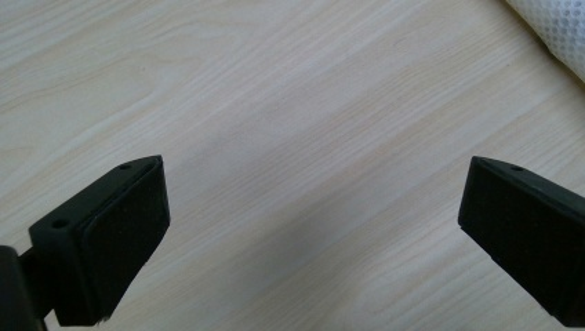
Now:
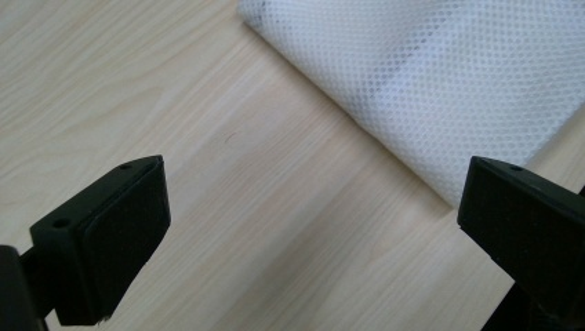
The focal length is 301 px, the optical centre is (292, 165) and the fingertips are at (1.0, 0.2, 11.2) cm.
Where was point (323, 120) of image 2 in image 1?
[505, 43]
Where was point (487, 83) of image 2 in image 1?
out of view
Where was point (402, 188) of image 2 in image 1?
out of view
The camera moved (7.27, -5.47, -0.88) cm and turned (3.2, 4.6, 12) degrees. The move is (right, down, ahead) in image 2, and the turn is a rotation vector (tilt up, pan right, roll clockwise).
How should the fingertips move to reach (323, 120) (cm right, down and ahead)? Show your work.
In image 1: (505, 43)
Lens distortion: small
Corrected for the turn = (505, 43) rotated by (-3.2, -4.6, -12) degrees = (441, 31)
Disparity in x = 441 - 323 = 118 px
Pixels from centre = 441 - 292 = 149 px
Depth = (focal length · move right - pixels from centre · move ahead) / disparity = (301 · 7.27 - 149 · (-0.88)) / 118 = (2188.27 - (-131.12)) / 118 = 2319.39 / 118 = 19.7 cm
Right of the camera = (x - centre x) · depth / focal length = (323 - 292) · 19.7 / 301 = 2.0 cm
Down from the camera = (y - centre y) · depth / focal length = (120 - 165) · 19.7 / 301 = -2.9 cm
Offset = (right, down, depth) - fingertips = (2.0, -2.9, 19.7) - (1.0, 0.2, 11.2) = (1.0, -3.1, 8.5) cm
If I closed now, would that point be between the fingertips? no
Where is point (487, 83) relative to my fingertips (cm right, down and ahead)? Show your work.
In image 1: out of view, so can't triangulate
Depth by eye ≈ 19.0 cm
Right of the camera ≈ 12.5 cm
Down from the camera ≈ -5.3 cm
Offset = (right, down, depth) - fingertips = (12.5, -5.3, 19.0) - (1.0, 0.2, 11.2) = (11.5, -5.5, 7.8) cm
If I closed now, would that point be between the fingertips? no
